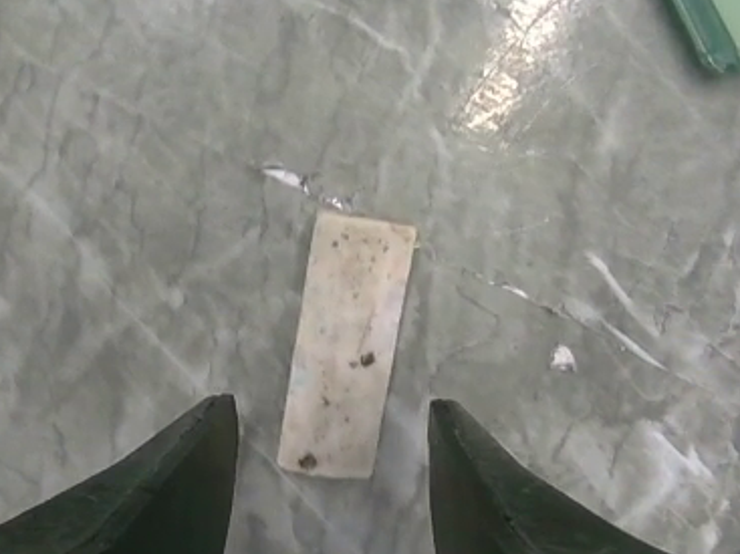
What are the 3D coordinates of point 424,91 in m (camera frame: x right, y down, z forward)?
(0.011, -0.037, 0.163)

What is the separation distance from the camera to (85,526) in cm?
8.4

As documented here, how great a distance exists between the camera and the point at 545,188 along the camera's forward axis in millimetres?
167

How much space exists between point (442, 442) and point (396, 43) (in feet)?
0.269

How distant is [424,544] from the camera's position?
0.587 ft

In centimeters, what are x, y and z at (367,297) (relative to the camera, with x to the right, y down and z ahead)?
(0.0, 0.4, 15.7)

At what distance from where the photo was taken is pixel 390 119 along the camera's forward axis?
0.164 meters

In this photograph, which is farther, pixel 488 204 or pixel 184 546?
pixel 488 204

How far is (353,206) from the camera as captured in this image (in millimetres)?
166

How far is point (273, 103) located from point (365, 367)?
0.057 meters

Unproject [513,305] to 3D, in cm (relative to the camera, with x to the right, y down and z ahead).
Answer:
(3.1, 0.6, 17.1)

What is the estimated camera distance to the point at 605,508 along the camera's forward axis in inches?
7.04

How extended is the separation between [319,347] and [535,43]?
0.075 metres

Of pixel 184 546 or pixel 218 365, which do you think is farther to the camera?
pixel 218 365

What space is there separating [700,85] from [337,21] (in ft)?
0.246

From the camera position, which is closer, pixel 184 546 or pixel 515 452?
pixel 184 546

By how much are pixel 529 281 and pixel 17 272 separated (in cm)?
10.9

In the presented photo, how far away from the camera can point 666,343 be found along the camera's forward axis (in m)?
0.173

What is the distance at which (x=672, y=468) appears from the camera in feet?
0.583

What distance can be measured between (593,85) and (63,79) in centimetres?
10.7

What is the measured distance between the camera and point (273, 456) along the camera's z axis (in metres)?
0.174
